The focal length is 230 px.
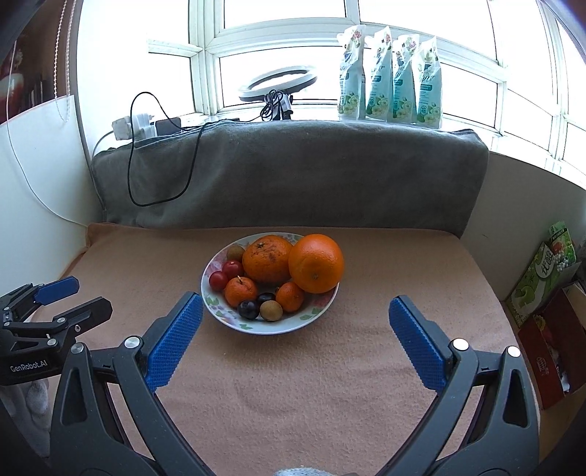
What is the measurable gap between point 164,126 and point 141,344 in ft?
1.50

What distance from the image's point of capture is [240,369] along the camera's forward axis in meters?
0.20

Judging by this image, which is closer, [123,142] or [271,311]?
[271,311]

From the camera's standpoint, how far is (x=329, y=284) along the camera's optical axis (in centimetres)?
23.2

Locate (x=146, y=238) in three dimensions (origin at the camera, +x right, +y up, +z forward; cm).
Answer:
(-31.6, -1.5, 40.8)

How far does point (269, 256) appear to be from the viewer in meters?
0.27

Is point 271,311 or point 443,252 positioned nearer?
point 271,311

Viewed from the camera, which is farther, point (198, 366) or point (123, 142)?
point (123, 142)

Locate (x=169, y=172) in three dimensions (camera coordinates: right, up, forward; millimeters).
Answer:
(-222, 104, 346)

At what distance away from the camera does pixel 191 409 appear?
155 millimetres

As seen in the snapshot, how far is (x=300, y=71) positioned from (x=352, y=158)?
49.2 centimetres

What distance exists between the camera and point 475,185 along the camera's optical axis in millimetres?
292

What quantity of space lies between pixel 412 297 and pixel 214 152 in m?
0.36

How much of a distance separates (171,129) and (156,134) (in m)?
0.03

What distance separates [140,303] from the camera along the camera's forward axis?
0.900 feet

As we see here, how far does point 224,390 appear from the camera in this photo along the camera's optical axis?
0.586 ft

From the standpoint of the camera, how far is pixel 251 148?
31.1 centimetres

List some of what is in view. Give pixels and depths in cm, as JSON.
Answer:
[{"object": "floral plate", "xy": [315, 315], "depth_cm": 22.7}, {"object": "grey blanket", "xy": [293, 176], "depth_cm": 33.3}]
